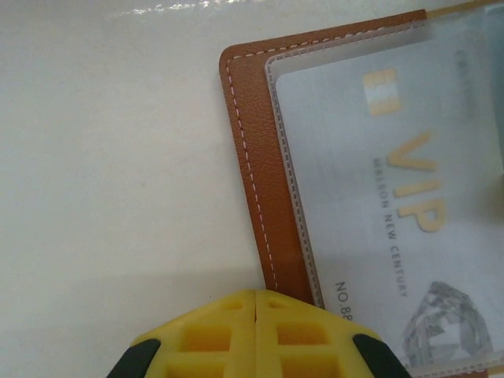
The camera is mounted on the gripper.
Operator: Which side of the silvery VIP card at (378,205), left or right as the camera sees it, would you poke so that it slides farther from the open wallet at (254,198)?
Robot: left
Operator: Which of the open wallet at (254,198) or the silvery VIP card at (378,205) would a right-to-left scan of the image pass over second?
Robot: the open wallet
